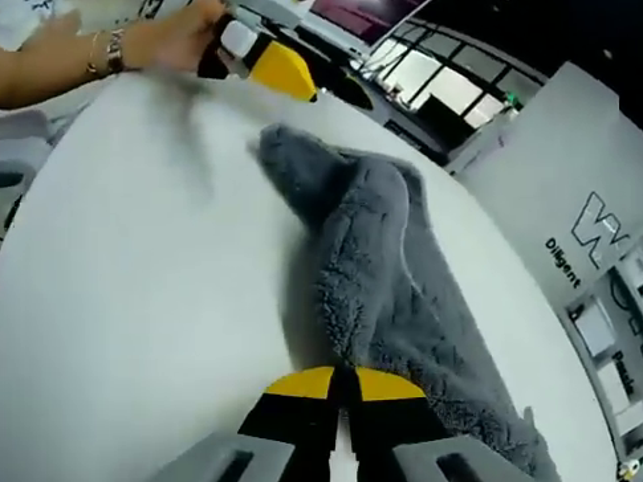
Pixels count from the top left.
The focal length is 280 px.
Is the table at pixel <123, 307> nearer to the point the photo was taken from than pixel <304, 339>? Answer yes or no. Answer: yes
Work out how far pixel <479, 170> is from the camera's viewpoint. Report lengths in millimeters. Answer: 2492 millimeters
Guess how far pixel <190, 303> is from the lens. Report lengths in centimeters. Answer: 11.2 centimeters
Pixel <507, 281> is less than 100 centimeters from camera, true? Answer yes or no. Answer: yes
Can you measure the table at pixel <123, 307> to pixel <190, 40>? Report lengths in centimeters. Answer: 23.3 centimeters
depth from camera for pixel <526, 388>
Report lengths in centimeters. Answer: 23.5 centimeters
